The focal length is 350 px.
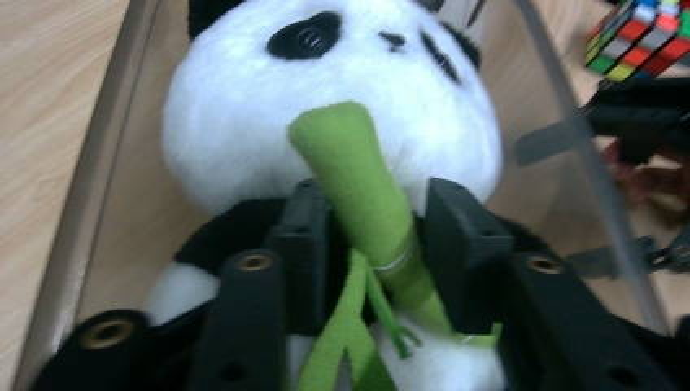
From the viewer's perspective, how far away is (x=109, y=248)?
0.21m

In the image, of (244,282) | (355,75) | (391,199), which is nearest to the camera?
(244,282)

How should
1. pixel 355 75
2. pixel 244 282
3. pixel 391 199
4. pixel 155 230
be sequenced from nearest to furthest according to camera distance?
pixel 244 282
pixel 391 199
pixel 355 75
pixel 155 230

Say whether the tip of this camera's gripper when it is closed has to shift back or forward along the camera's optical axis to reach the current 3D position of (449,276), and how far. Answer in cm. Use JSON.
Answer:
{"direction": "back", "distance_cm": 3.2}

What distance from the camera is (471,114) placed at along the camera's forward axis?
0.412 feet

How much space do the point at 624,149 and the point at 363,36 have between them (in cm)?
19.6

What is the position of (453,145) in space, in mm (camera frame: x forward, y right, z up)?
(119, 36, 17)

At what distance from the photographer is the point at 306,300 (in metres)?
0.07

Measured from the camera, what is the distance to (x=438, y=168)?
11.0cm

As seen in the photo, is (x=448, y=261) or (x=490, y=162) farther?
(x=490, y=162)

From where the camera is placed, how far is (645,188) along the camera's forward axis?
234 mm

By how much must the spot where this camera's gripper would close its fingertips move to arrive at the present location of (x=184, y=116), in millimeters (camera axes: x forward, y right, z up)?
(1, -62, 33)

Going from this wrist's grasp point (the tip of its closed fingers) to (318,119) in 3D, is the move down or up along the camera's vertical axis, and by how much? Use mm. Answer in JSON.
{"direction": "up", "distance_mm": 24}

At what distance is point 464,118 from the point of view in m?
0.12

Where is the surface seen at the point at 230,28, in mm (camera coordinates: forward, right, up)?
(122, -40, 58)

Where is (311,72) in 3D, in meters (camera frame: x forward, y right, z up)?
(0.112, -0.011, 0.039)

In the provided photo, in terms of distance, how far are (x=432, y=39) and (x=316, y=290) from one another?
0.340 ft

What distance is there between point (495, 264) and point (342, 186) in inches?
1.45

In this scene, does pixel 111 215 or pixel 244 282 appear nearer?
pixel 244 282

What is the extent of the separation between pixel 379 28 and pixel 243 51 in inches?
1.87

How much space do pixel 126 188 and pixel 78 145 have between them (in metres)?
0.05

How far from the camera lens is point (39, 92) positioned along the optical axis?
25.4cm

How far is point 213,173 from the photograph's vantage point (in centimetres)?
11.2

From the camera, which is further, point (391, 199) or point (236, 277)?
point (391, 199)

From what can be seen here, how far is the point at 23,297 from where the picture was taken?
0.20 metres

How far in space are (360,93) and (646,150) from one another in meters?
0.21

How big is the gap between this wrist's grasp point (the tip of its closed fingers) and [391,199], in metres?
0.03
